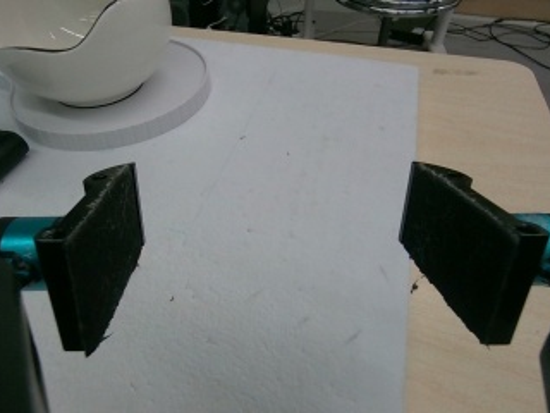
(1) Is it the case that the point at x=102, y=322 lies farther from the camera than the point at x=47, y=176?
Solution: no
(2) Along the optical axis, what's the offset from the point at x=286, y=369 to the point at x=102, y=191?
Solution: -0.079 m
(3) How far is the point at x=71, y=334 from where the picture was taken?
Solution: 0.071 m
